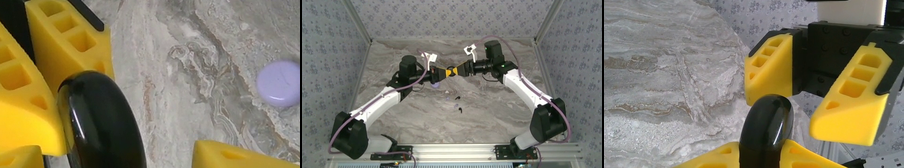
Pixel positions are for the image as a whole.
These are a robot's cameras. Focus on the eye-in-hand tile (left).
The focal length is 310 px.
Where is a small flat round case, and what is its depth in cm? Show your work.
Pixel: (283, 84)
Edges: (275, 60), (290, 105)
Apparent size = sqrt((290 - 275)^2 + (105 - 60)^2) = 47 px
True size: about 4.8 cm
Distance from the camera = focal length * true size / apparent size = 310 * 4.8 / 47 = 31.7 cm
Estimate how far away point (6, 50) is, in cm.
12.3
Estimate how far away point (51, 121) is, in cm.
10.5
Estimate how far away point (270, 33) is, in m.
0.365
